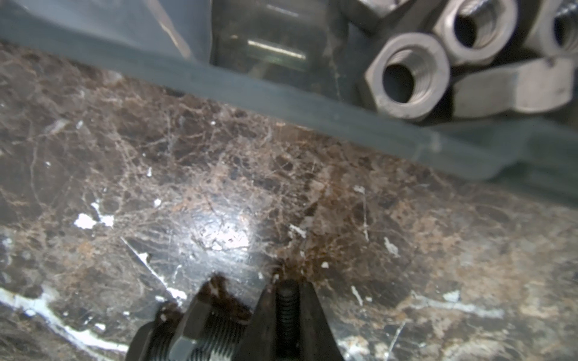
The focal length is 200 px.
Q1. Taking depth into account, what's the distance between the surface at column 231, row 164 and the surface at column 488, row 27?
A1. I'd say 9.9 centimetres.

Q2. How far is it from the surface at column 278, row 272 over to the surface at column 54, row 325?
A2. Straight line: 13.4 centimetres.

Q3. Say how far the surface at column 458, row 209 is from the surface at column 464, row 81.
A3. Approximately 5.0 centimetres.

